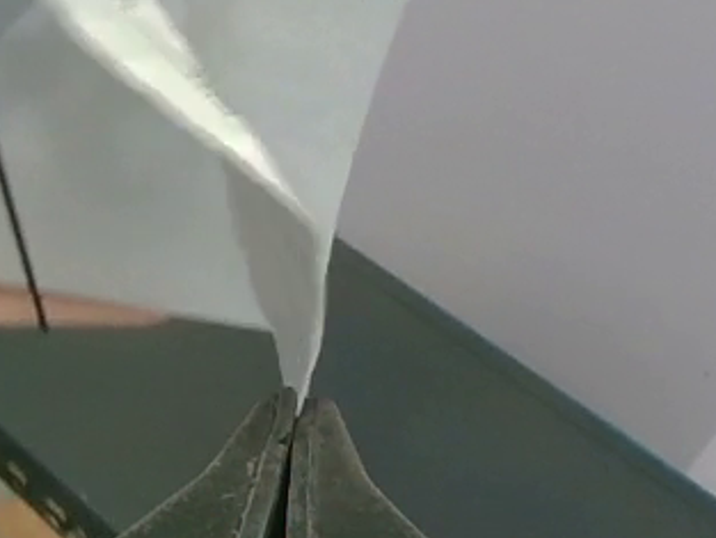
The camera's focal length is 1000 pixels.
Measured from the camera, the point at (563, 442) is 0.598 metres away.
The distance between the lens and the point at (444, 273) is 0.798 metres.
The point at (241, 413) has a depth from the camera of 0.542 metres.
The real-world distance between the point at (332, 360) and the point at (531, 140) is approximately 0.242 metres.
